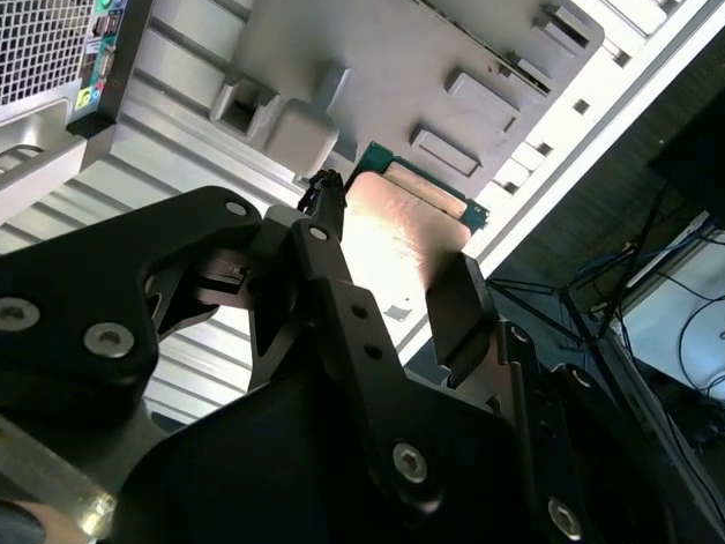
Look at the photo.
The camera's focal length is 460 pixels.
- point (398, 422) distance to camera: 2.8 inches
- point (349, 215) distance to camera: 5.7 inches
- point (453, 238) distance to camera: 5.9 inches
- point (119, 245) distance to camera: 3.2 inches
